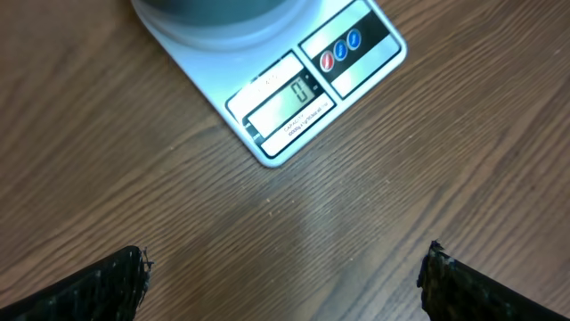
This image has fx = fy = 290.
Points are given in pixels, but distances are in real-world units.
spatial distance the point at (21, 230) to the point at (318, 216)	9.0 inches
the point at (506, 259) depth (from camera)	9.1 inches
the point at (548, 165) range from camera	9.6 inches
estimated depth of the point at (21, 230)	8.6 inches
distance between the point at (378, 152) and the point at (506, 259)	5.3 inches
